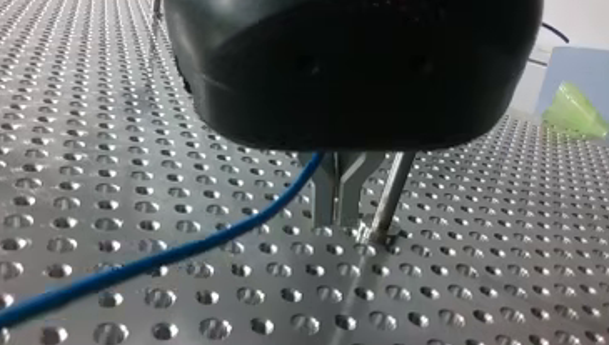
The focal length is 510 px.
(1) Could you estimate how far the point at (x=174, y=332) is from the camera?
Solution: 0.140 meters
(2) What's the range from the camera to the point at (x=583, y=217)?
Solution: 0.311 meters
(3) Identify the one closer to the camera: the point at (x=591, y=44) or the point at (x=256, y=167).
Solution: The point at (x=256, y=167)
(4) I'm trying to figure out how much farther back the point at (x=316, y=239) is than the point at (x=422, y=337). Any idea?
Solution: 0.042 meters
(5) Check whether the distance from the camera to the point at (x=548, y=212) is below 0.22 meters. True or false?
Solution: False
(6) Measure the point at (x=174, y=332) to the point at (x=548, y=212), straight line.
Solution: 0.244 meters
